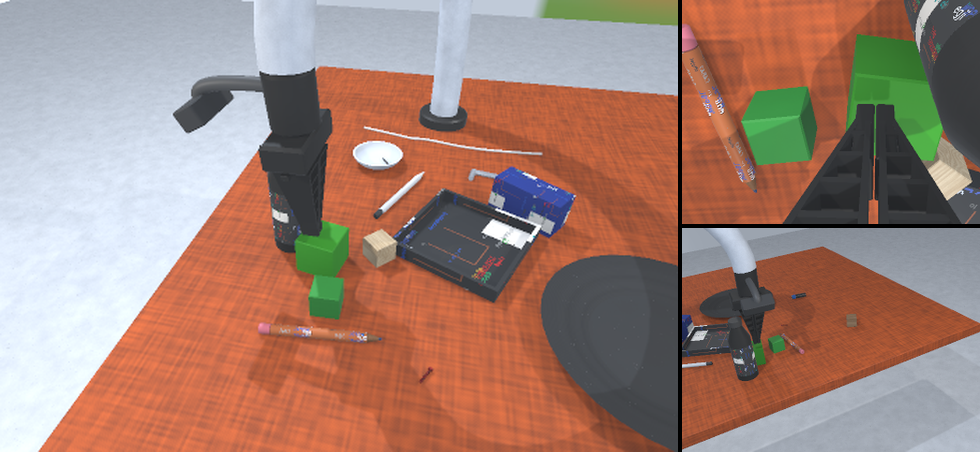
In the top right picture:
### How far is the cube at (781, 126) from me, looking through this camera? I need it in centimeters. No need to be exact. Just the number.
20

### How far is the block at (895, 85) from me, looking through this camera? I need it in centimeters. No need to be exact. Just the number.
16

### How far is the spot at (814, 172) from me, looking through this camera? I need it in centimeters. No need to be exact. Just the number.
27

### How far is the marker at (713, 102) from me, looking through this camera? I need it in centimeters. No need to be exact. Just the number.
22

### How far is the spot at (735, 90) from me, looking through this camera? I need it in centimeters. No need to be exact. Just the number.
23

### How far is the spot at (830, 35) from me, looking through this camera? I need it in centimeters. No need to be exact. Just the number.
20

